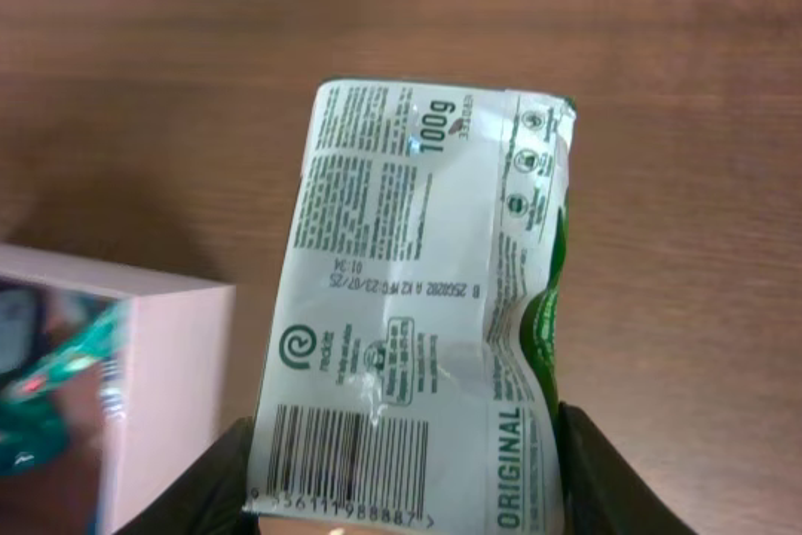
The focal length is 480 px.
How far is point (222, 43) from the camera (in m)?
0.308
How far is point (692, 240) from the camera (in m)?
0.251
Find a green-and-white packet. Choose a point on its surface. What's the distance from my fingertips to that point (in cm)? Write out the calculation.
Where the fingertips would meet: pixel (373, 443), depth: about 9.5 cm
Green-and-white packet: pixel (403, 436), depth: about 7.4 cm
Forward = object depth - fingertip depth = 7.4 - 9.5 = -2.1 cm
Right of the fingertips: about 0.5 cm
Down from the fingertips: about -0.9 cm
Straight-line distance = sqrt(forward^2 + right^2 + down^2) = sqrt((-2.1)^2 + 0.5^2 + (-0.9)^2) = 2.3 cm
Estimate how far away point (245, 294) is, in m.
0.307
